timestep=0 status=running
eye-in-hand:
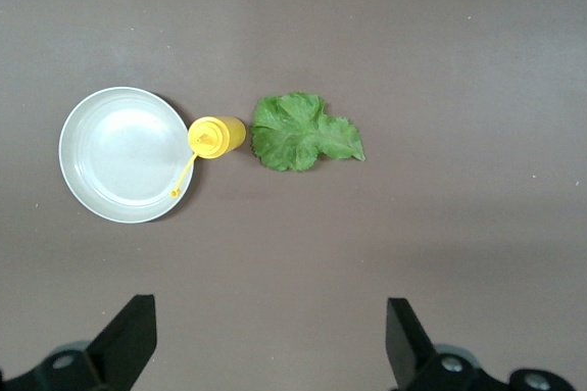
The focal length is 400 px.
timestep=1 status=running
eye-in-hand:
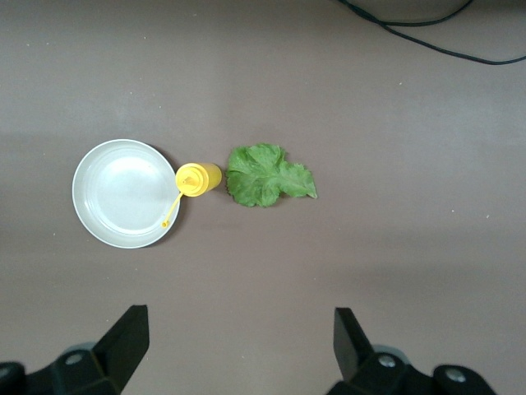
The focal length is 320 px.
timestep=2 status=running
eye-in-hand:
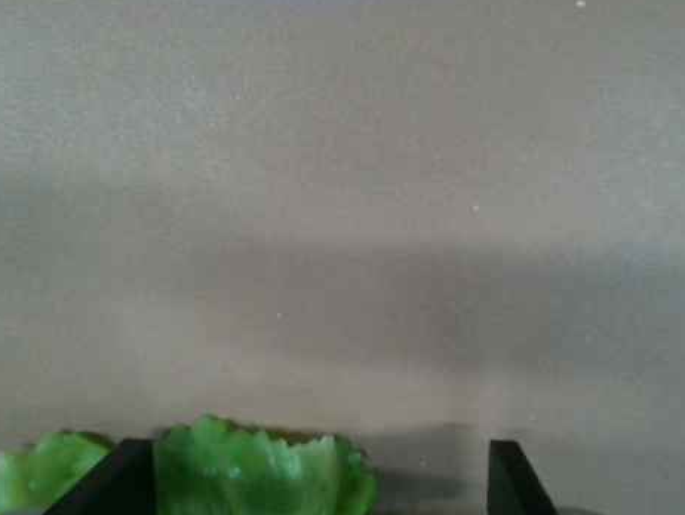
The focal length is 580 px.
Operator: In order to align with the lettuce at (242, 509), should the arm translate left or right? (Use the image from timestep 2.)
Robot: left
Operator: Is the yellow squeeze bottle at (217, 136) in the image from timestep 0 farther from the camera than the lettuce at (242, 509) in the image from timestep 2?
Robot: yes
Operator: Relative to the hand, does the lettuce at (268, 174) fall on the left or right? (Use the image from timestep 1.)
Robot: right
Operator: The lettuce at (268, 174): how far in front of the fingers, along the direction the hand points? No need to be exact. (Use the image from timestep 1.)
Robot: 0.40 meters
